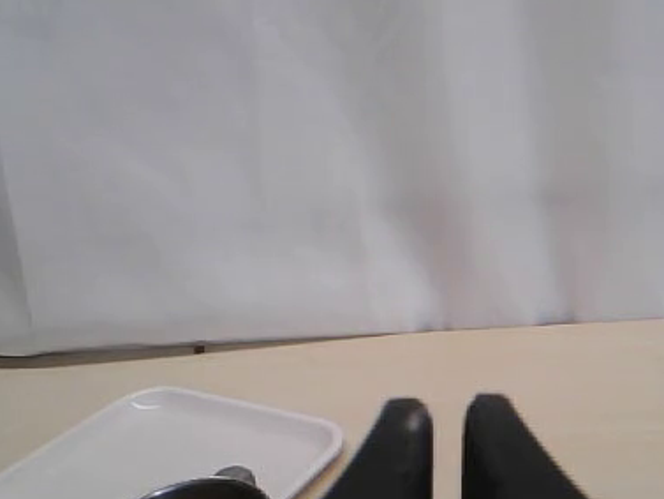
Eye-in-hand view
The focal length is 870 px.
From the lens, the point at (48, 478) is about 54.0 cm away.
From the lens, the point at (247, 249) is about 63.9 cm away.
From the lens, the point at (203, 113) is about 59.9 cm away.
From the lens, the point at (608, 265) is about 63.6 cm away.
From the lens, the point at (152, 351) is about 69.2 cm away.
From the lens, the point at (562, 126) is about 59.4 cm away.
